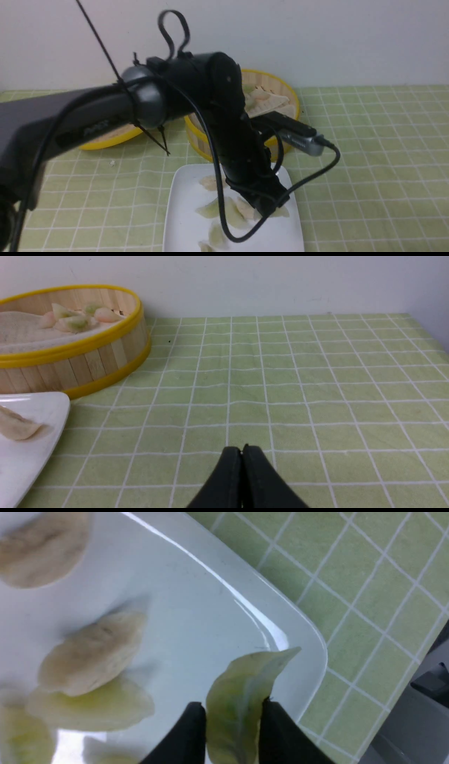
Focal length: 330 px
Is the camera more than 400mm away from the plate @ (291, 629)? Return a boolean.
False

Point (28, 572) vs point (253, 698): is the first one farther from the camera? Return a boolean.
True

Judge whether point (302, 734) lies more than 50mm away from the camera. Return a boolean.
True

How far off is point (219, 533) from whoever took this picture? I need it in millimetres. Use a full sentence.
From the lens, point (219, 533) is about 201mm away.

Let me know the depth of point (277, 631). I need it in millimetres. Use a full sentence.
The distance between the camera and point (277, 631) comes out to 210mm.

